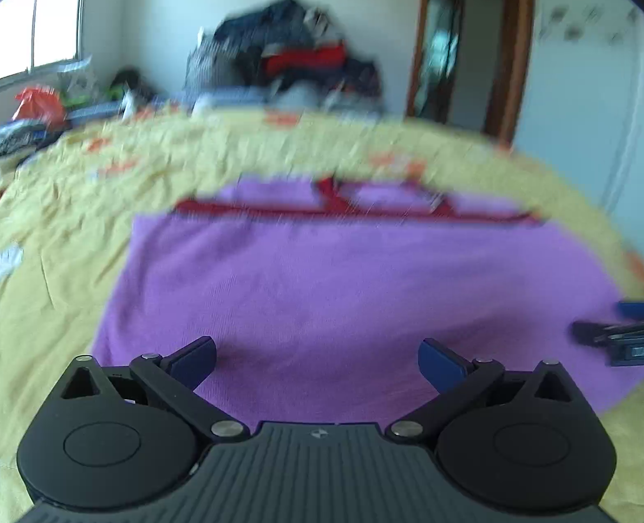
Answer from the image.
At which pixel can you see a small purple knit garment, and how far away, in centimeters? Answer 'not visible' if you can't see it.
<330, 280>, 20 cm
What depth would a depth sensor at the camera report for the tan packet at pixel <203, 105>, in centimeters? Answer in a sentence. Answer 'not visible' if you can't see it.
not visible
